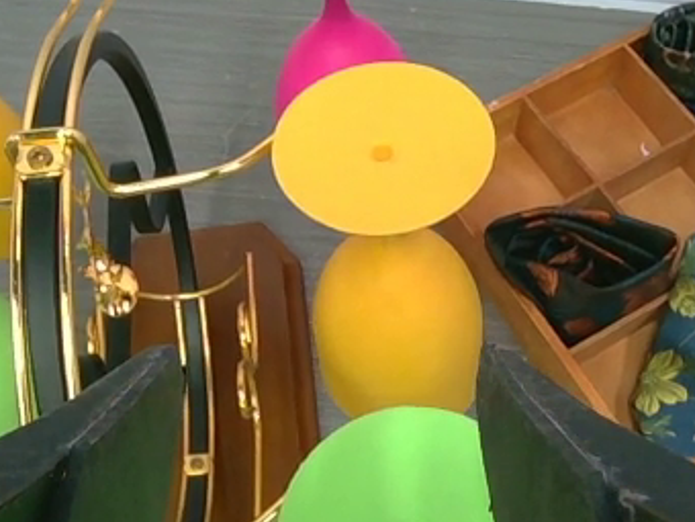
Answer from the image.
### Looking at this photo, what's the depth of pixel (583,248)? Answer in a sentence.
The depth of pixel (583,248) is 48cm.

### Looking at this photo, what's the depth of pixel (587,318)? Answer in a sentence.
The depth of pixel (587,318) is 47cm.

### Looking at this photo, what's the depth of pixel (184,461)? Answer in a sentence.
The depth of pixel (184,461) is 46cm.

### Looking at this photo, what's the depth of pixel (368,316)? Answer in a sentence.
The depth of pixel (368,316) is 33cm.

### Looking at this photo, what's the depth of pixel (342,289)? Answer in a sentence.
The depth of pixel (342,289) is 34cm.

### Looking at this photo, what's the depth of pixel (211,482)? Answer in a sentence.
The depth of pixel (211,482) is 46cm.

